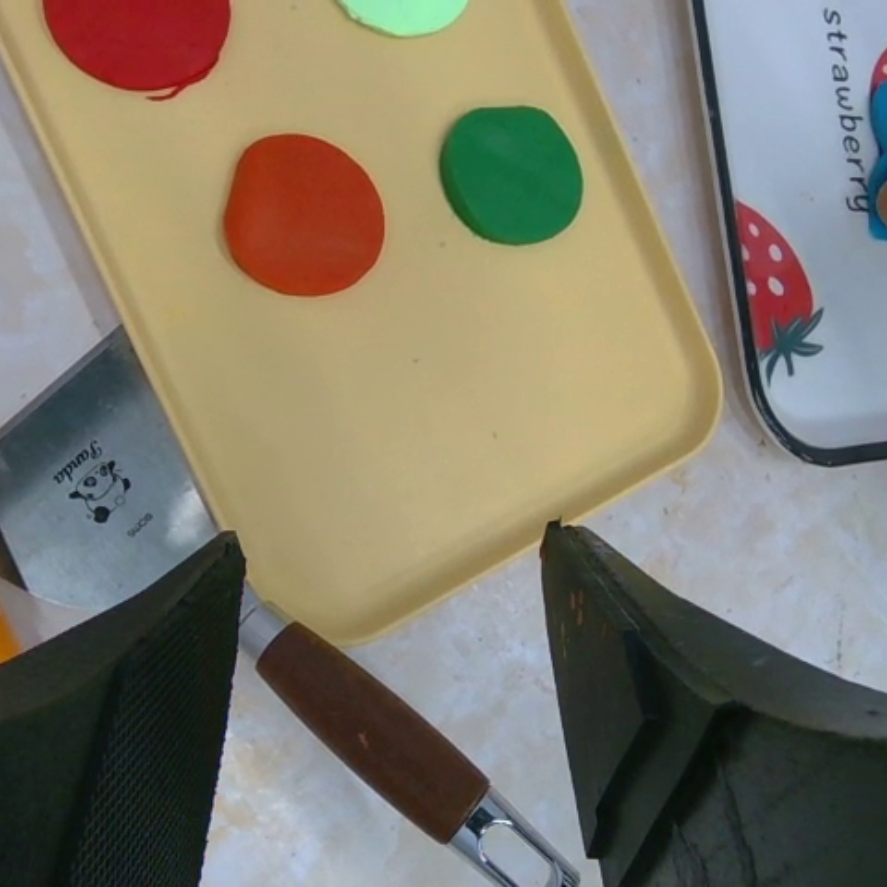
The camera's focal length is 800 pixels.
> If a curtain were drawn across the photo starting from the right edge, would the cleaver be hidden before the centre is? Format: JSON
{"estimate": "no"}
> Would lifting the cleaver straight up in the picture leave it on the right side of the image? Format: JSON
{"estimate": "no"}
